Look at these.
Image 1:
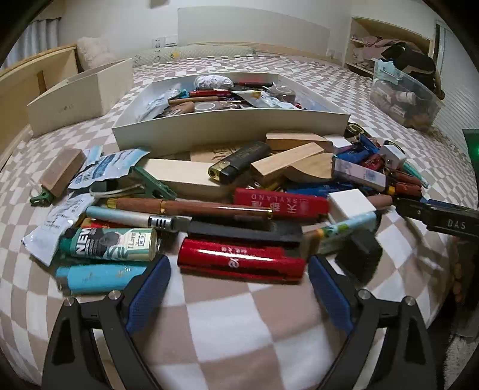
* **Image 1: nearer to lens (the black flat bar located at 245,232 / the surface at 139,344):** The surface at 139,344.
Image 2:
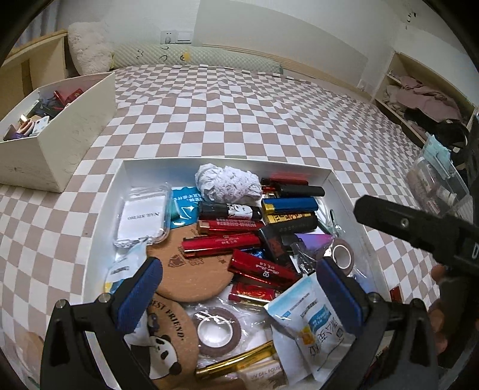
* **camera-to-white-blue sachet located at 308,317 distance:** 5.1 inches.
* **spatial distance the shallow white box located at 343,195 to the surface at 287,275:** 6.1 inches.
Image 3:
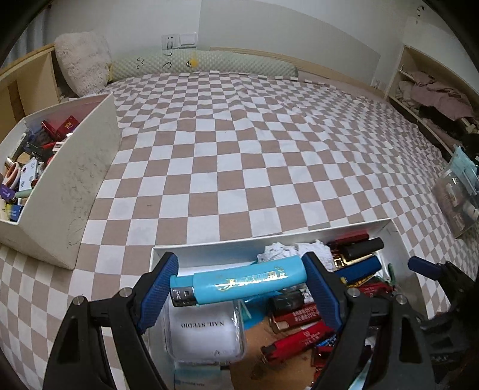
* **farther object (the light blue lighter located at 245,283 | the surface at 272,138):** The surface at 272,138.
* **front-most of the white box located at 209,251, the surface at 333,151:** The white box located at 209,251.
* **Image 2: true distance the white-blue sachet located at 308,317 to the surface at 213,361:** 3.6 inches.
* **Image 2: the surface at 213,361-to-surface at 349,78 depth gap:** 31.3 inches.
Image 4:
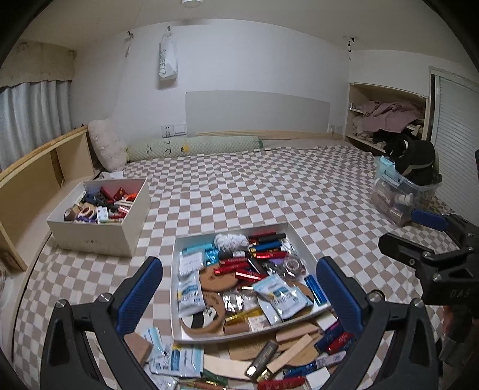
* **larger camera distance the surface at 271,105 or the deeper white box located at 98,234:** The surface at 271,105.
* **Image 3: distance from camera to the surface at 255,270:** 4.0 inches.
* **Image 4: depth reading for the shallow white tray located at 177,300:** 12.8 inches.
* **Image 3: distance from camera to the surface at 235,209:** 9.6 inches.
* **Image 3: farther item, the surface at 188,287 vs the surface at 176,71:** The surface at 176,71.
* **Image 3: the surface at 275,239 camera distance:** 6.8 inches.
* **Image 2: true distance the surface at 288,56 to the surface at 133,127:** 39.7 inches.
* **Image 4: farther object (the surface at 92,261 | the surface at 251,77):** The surface at 251,77.
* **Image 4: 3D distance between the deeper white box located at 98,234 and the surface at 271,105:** 51.2 inches.
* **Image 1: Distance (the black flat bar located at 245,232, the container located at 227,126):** 4.9 inches.
